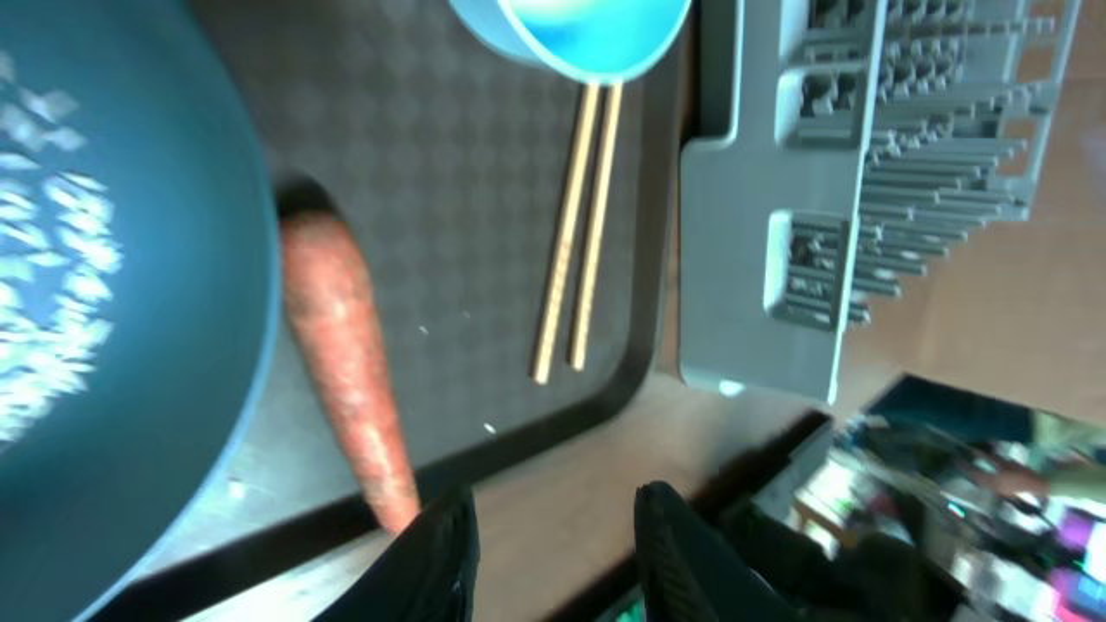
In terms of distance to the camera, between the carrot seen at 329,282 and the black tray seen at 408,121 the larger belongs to the black tray.
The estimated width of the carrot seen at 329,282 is 2.4 cm.
